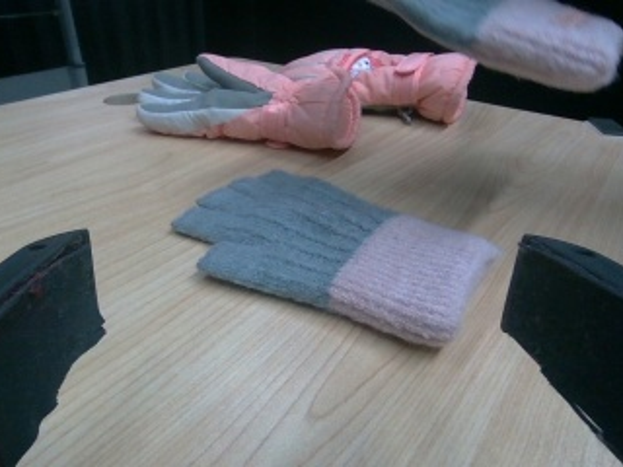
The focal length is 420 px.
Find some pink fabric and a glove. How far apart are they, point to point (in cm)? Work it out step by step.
Pink fabric: pixel (405, 283), depth: about 17.6 cm
Glove: pixel (310, 246), depth: about 21.1 cm
Difference across the image: about 3.8 cm
Depth difference = 21.1 - 17.6 = 3.5 cm
Straight-line distance = sqrt(difference across the image^2 + depth difference^2) = sqrt(3.8^2 + 3.5^2) = 5.2 cm
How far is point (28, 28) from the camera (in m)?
1.439
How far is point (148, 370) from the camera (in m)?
0.161
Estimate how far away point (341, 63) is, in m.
0.421
